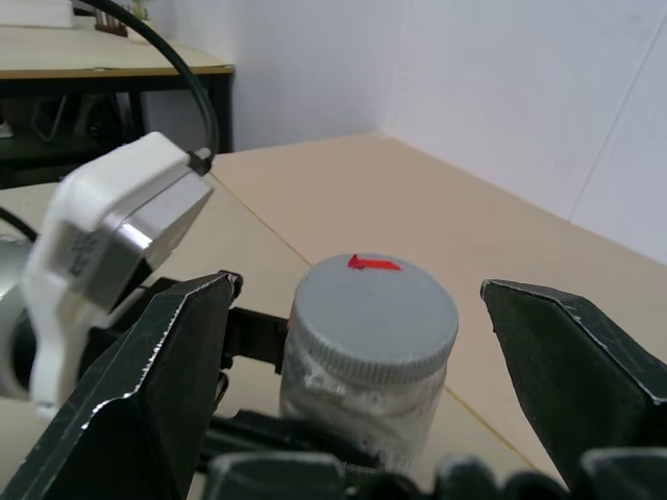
the spot at pixel (587, 435)/the spot at pixel (379, 396) farther from lens = the spot at pixel (379, 396)
depth reading for the spot at pixel (328, 407) = 11.9 centimetres
viewer distance to the spot at pixel (222, 285) = 9.7 centimetres
